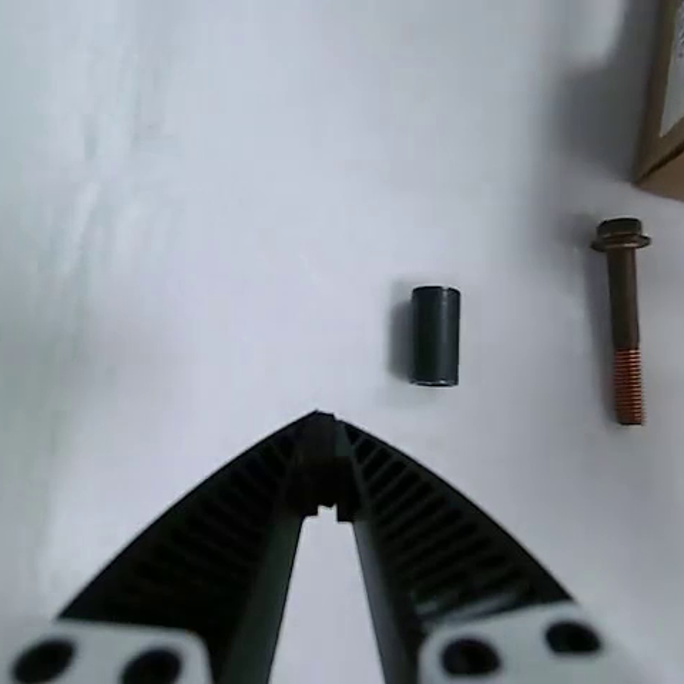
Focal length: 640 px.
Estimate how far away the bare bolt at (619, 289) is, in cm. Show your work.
Physical size ≈ 7.3 cm
Opposite edges: (614, 415), (622, 218)
Size in pixels = √((622 - 614)² + (415 - 218)²) = 197 px
Depth = focal length · physical size / size in pixels = 640 · 7.3 / 197 = 23.7 cm
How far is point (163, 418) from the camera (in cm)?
23.3
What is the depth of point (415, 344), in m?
0.232
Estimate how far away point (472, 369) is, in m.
0.242
